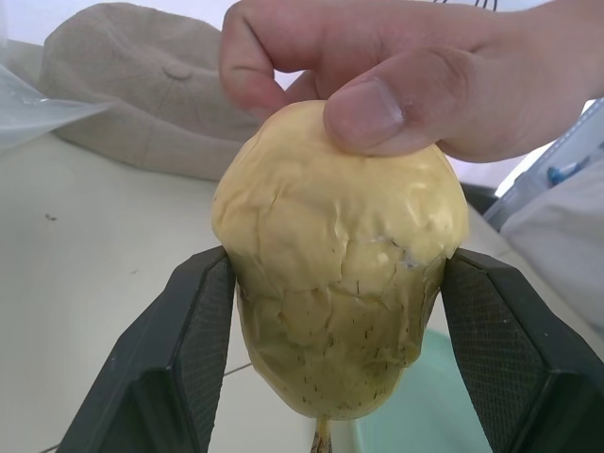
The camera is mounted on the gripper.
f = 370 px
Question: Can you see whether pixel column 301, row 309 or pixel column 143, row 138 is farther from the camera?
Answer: Pixel column 143, row 138

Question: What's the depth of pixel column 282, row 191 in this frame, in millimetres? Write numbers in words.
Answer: Eighty-five millimetres

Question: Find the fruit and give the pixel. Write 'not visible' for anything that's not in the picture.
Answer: column 338, row 284

